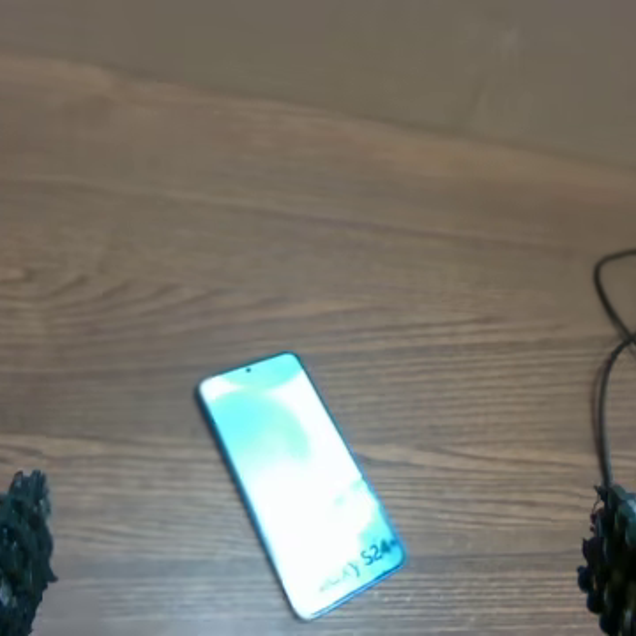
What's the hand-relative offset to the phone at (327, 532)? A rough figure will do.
Estimate: 0.00 metres to the right, 0.19 metres down and 0.18 metres forward.
